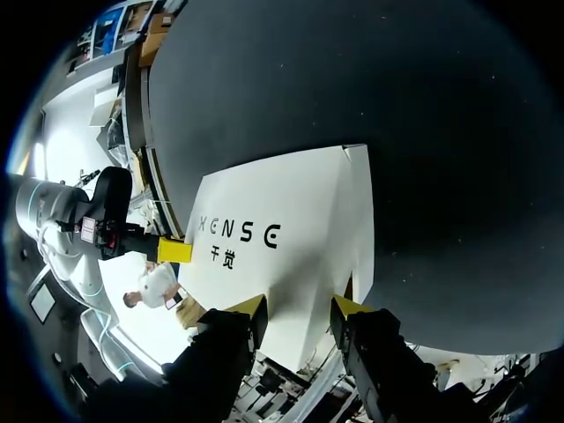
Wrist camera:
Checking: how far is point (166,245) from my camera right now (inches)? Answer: 8.7 inches
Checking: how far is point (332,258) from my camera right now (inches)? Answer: 4.2 inches
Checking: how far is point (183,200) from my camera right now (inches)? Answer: 17.8 inches
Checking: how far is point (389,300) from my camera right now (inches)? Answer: 6.8 inches
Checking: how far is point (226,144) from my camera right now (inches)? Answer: 9.1 inches
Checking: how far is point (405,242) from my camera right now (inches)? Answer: 5.5 inches
